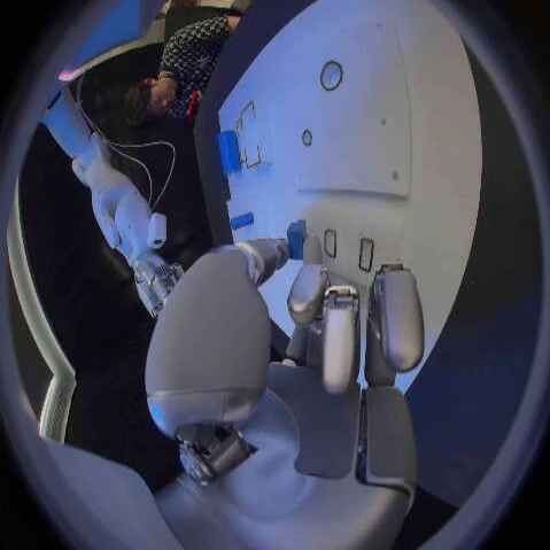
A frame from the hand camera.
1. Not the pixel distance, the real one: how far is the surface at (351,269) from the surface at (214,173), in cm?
41.8 centimetres
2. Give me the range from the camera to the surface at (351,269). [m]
0.134 metres
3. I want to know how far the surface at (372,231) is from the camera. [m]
0.107 metres
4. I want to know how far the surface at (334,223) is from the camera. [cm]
13.5 centimetres
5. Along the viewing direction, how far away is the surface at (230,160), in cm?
22.8 centimetres
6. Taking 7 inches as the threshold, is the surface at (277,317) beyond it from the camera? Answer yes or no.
Yes
